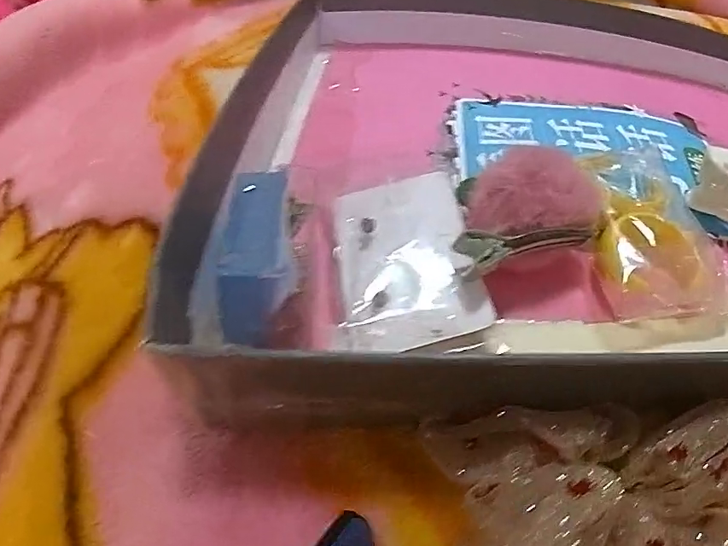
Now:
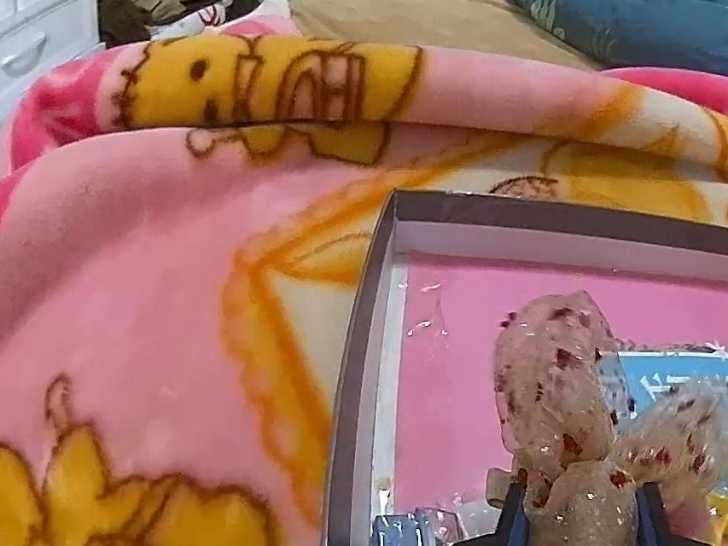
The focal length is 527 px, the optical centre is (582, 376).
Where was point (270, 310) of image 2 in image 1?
[196, 91]
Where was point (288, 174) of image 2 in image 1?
[233, 8]
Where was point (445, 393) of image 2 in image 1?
[346, 129]
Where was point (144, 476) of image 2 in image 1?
[59, 228]
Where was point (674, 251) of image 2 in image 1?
[596, 33]
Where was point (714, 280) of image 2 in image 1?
[641, 66]
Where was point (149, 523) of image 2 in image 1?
[54, 263]
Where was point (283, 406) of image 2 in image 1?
[193, 151]
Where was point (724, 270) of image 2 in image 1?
[650, 56]
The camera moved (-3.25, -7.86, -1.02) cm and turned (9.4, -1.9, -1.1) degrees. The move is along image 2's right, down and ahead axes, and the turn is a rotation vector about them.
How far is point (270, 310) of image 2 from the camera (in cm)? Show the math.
Match in image 1: (196, 91)
Lens distortion: too large to triangulate
Depth ~ 20.8 cm
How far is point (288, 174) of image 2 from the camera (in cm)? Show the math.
Match in image 1: (233, 8)
Lens distortion: too large to triangulate
Depth ~ 27.5 cm
